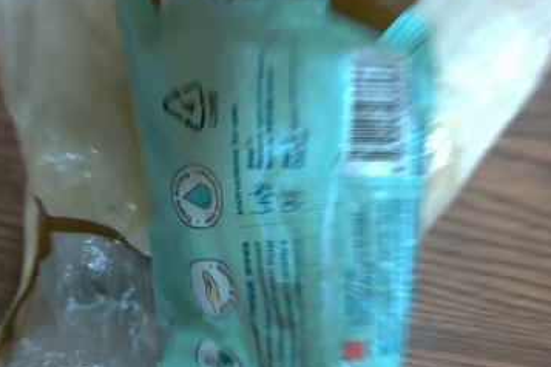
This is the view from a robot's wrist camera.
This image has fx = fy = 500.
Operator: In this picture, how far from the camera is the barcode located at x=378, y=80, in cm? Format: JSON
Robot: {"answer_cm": 11.7}
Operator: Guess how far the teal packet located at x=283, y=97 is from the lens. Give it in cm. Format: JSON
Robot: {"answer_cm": 10.7}
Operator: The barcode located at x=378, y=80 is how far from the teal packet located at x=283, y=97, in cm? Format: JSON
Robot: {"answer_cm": 2.6}
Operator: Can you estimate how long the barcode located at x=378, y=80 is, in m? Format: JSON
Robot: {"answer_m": 0.026}
